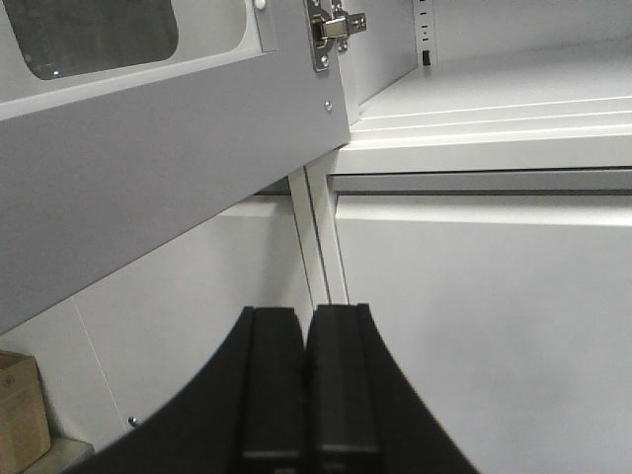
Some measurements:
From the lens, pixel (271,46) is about 35.9 centimetres away.
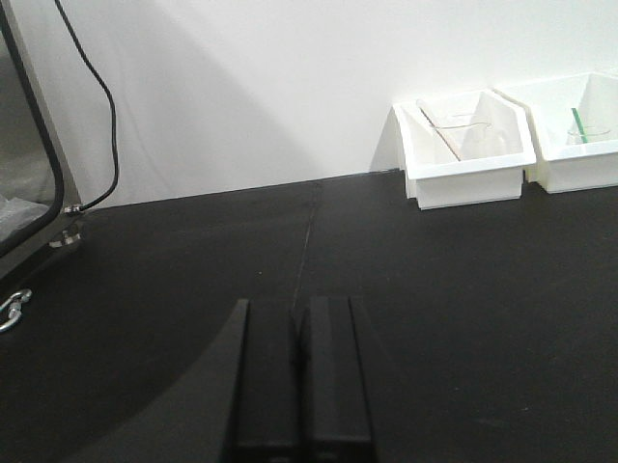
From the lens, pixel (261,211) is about 76.2 centimetres away.
